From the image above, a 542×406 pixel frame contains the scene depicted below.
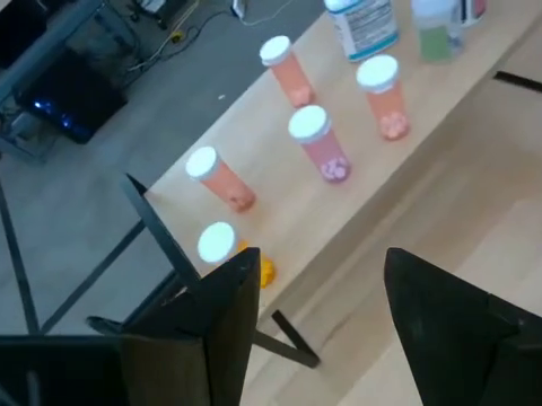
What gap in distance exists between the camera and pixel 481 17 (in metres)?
0.302

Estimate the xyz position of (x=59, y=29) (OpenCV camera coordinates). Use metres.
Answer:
(-0.954, -0.781, 1.681)

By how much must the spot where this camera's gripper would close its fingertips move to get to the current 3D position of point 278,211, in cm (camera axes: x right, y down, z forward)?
(-0.9, -1.3, 18.8)

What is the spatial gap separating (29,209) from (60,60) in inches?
29.67

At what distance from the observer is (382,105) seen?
258mm

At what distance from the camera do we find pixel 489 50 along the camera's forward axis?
0.283 meters

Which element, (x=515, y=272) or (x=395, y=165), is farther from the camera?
(x=515, y=272)

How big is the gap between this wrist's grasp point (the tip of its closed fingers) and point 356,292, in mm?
321

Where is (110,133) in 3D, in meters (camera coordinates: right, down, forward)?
(-0.811, -0.350, 1.877)

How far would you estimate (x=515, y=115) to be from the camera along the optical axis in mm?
408

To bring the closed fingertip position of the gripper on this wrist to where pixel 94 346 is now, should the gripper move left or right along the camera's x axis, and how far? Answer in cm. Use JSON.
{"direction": "left", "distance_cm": 3.2}

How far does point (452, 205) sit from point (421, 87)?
0.164 metres

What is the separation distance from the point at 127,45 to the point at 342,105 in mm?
2177

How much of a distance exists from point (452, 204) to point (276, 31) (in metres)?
1.527

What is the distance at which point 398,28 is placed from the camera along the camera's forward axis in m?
0.340

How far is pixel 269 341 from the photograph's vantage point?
0.306 meters

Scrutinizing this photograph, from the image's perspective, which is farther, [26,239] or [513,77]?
[26,239]

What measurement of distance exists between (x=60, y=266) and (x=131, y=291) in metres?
0.464

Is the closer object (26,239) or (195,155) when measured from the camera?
(195,155)

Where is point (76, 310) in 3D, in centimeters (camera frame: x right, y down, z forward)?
(-73.0, 40.5, 138.9)

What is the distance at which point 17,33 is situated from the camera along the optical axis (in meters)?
1.705

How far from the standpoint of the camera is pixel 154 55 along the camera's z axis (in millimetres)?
2028

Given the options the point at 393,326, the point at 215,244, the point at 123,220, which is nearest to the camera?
the point at 215,244

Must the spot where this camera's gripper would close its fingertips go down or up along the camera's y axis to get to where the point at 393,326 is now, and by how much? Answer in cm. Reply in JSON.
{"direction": "down", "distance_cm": 10.9}

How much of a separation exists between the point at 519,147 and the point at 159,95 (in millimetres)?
1705

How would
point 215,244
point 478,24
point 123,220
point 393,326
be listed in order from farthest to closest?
point 123,220, point 393,326, point 478,24, point 215,244

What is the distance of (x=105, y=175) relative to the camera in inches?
69.42
